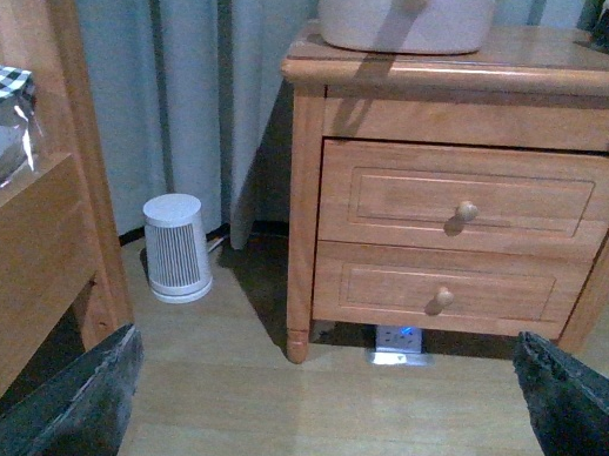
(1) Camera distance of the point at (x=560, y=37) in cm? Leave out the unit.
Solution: 71.1
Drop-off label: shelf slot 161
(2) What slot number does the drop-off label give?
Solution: The drop-off label gives slot 161.
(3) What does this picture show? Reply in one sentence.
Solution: A room with a wooden chest of drawers, a white ribbed cylinder on the floor, blue-grey curtains and part of a wooden frame on the left, with dark gripper fingers at the lower edges.
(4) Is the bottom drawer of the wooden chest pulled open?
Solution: No, it is closed.
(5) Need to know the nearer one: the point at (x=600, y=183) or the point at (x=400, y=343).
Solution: point at (x=600, y=183)
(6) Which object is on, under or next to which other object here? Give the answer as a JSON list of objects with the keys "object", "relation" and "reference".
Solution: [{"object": "pale rounded container", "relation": "on", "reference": "wooden chest of drawers"}, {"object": "small pale box-like object", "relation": "under", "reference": "wooden chest of drawers"}, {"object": "white ribbed cylinder", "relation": "next to", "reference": "blue-grey curtain"}]
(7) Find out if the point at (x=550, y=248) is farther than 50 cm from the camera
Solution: yes
